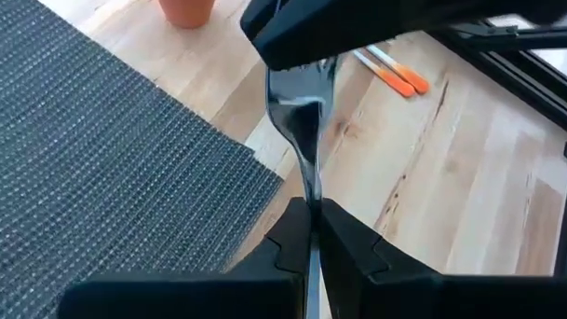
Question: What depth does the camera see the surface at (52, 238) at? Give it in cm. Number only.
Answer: 26.0

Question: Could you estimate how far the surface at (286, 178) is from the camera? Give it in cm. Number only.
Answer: 33.0

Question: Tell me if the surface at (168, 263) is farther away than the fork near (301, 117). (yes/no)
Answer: yes

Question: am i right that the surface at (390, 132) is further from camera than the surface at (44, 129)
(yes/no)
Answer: yes

